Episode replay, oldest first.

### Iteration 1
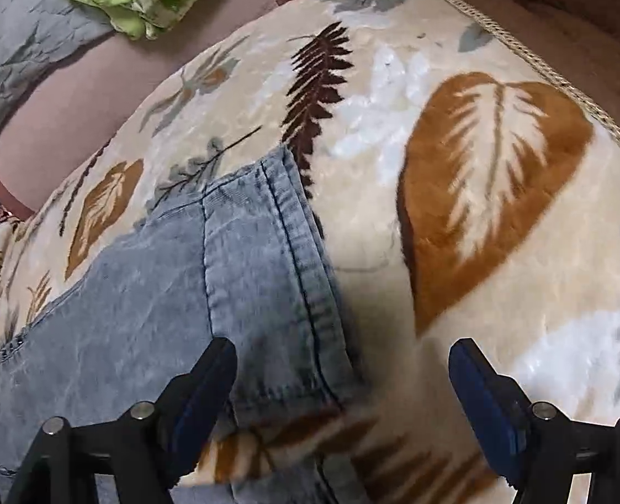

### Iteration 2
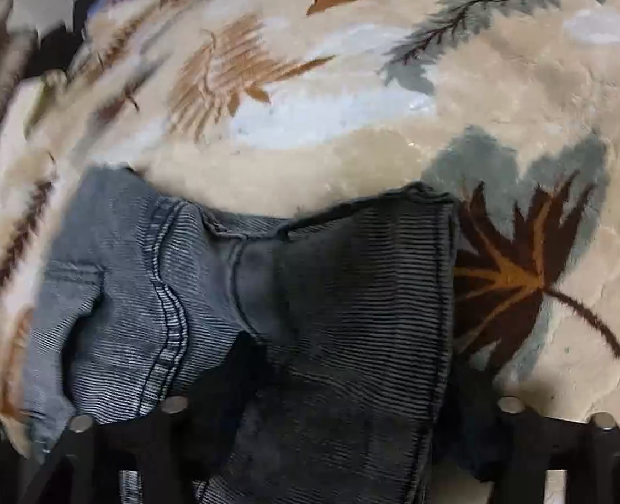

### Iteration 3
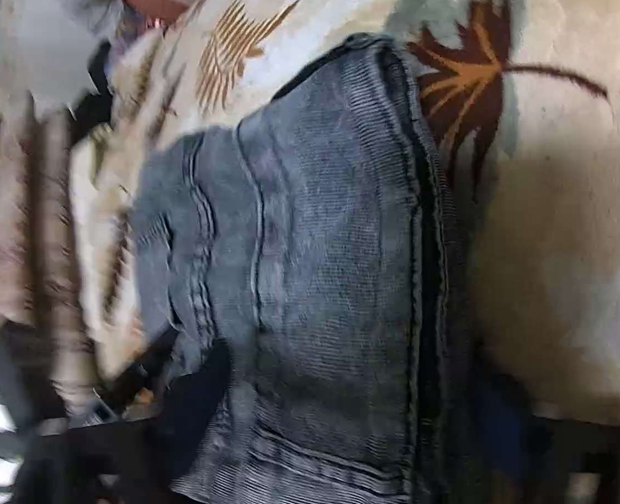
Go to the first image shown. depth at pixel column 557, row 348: 111 millimeters
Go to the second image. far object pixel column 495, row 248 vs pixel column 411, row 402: pixel column 495, row 248
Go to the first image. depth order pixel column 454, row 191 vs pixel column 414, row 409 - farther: pixel column 454, row 191
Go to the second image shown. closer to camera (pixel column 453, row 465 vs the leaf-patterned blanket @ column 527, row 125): pixel column 453, row 465
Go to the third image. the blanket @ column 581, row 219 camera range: 76 millimeters
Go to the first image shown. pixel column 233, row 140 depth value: 265 millimeters
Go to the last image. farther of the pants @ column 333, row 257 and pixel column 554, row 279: the pants @ column 333, row 257
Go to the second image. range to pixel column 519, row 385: 95 millimeters
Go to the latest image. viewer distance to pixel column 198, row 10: 394 millimeters
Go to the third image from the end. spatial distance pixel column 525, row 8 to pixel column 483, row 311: 284 millimeters
